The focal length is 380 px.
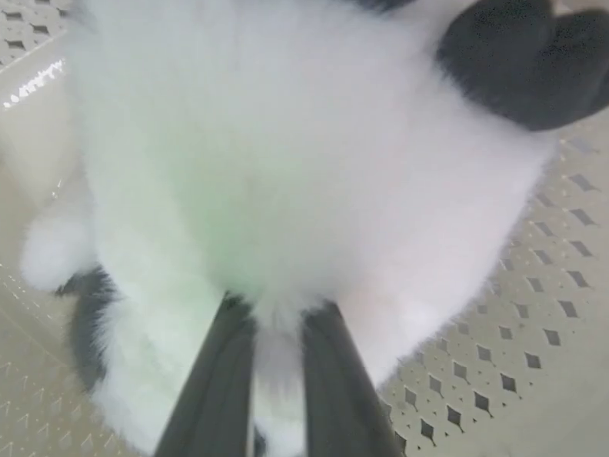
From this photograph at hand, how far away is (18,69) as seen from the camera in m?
0.178

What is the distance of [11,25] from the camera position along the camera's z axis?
15.2 centimetres

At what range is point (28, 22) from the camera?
6.14 inches

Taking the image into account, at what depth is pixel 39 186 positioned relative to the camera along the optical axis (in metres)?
0.208

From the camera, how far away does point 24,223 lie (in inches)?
8.37

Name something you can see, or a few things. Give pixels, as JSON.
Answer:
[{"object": "plush toy", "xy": [290, 154]}]
